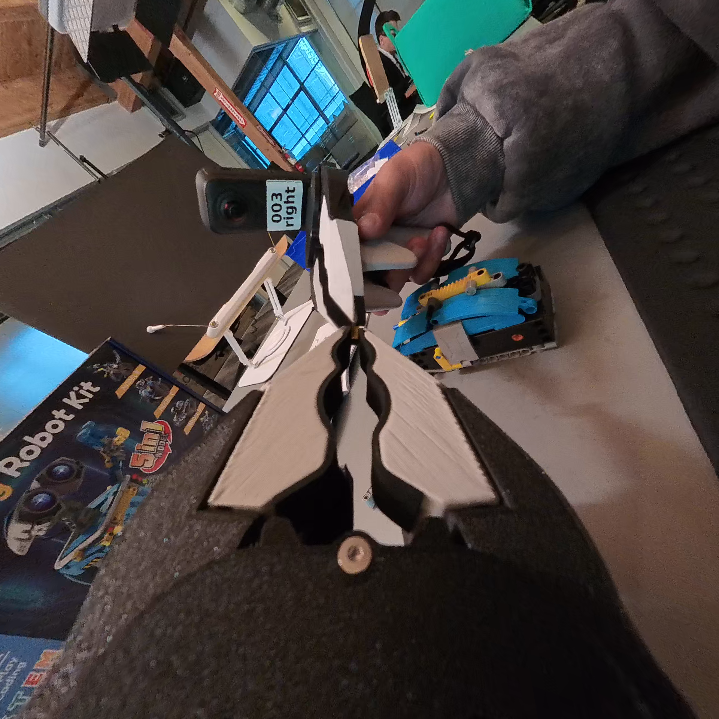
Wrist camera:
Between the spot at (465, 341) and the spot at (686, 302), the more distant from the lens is the spot at (465, 341).
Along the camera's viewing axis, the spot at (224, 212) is 22.7 centimetres out.
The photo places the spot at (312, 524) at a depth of 25.2 centimetres.
